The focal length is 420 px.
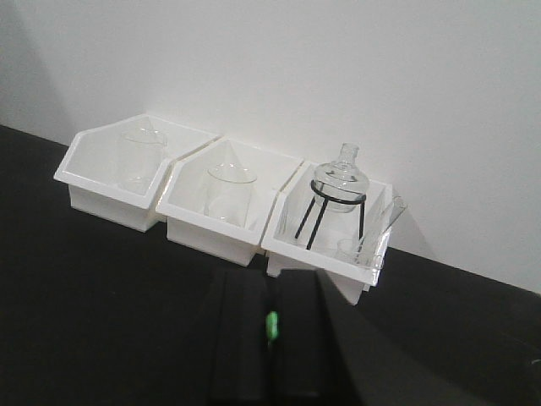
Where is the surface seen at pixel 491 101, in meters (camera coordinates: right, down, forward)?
(0.331, -0.132, 0.627)

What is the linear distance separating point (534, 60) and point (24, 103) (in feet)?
2.993

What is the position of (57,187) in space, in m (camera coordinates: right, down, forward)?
(-0.349, -0.003, 0.695)

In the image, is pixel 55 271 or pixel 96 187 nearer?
pixel 55 271

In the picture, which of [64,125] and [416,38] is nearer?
[416,38]

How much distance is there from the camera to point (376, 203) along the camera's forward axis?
2.180ft

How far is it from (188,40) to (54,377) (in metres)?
0.550

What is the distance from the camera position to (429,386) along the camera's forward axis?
0.233ft

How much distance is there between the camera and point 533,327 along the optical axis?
60.2 centimetres

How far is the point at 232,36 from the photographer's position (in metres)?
0.699

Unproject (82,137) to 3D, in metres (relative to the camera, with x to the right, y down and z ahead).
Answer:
(-0.278, -0.077, 0.628)

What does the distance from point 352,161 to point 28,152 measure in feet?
1.994

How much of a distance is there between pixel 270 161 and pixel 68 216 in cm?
33.4

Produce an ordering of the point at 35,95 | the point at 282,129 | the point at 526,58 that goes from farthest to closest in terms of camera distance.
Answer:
the point at 35,95 → the point at 282,129 → the point at 526,58

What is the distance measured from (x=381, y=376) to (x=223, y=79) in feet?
2.291

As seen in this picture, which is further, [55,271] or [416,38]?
[416,38]

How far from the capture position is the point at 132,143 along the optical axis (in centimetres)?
72.4

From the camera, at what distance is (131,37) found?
0.749 meters

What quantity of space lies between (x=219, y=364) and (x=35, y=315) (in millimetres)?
439

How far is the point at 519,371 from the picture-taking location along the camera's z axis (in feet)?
1.672

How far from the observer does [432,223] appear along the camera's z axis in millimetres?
710

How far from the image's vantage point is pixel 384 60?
25.50 inches

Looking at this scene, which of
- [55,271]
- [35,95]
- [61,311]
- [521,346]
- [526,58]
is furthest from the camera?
[35,95]
